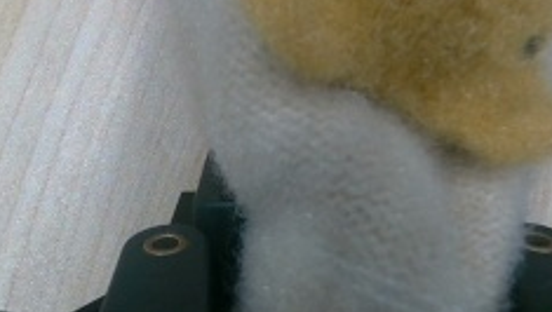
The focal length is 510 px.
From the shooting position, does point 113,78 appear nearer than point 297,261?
No

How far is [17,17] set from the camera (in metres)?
0.12

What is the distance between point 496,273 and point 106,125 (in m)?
0.09

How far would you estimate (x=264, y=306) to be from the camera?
2.71 inches

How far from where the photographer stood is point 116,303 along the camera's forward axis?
0.07 meters

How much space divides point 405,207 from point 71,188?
0.08m

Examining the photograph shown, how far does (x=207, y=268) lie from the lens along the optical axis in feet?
0.24

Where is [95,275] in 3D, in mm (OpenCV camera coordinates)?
(-38, 25, 108)

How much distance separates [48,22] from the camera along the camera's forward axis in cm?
12.4

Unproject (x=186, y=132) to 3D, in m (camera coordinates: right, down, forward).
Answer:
(-0.020, -0.005, 0.117)

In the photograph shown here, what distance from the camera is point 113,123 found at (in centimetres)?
11.7

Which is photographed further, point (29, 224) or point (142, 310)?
point (29, 224)

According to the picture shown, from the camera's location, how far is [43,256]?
109 millimetres

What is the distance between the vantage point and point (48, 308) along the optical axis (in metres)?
0.11

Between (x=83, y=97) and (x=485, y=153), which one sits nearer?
(x=485, y=153)

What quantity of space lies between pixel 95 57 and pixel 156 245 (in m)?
0.06

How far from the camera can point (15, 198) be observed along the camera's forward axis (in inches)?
4.42

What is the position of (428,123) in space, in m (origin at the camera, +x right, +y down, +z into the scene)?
(0.020, -0.004, 0.067)

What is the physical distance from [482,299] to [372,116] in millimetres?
28
